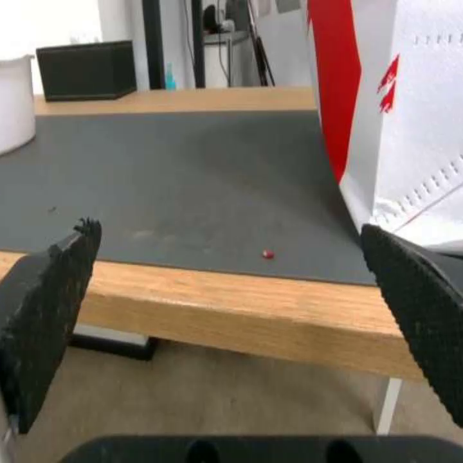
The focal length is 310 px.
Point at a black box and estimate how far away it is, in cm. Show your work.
Location: (90, 71)
Endpoints: (41, 76), (134, 68)
Size in the image = √((134 - 41)² + (76 - 68)²) = 93 px
Physical size ≈ 23.0 cm
Distance = focal length · physical size / size in the image = 310 · 23.0 / 93 = 76.7 cm
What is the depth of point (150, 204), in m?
0.315
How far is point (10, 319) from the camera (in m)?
0.073
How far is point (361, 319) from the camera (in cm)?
19.8
